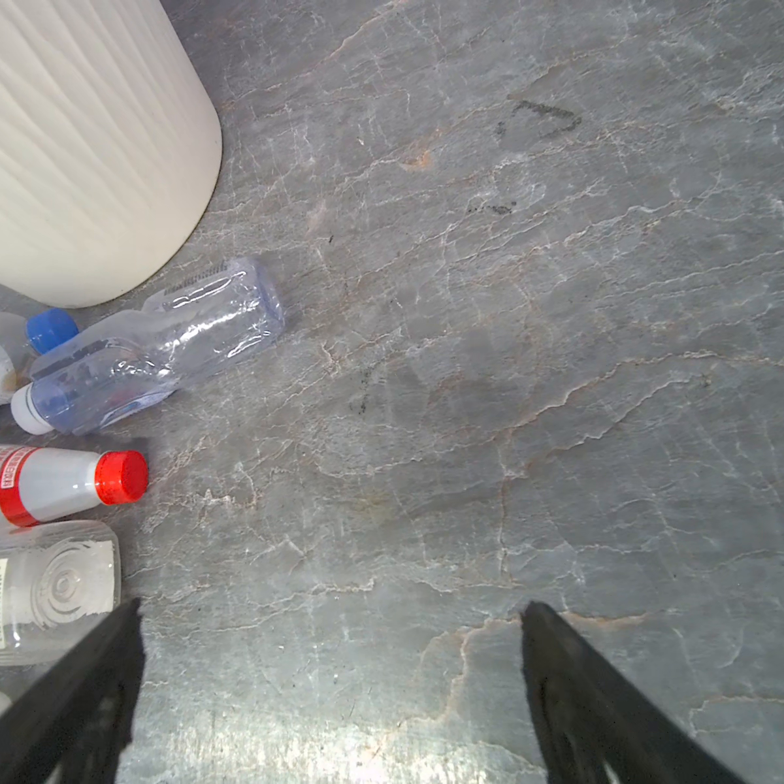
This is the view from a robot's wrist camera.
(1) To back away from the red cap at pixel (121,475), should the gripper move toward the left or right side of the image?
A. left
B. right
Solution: B. right
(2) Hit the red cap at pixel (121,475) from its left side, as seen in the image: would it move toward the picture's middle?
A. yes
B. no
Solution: A. yes
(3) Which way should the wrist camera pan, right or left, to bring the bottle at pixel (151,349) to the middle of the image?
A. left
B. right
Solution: A. left
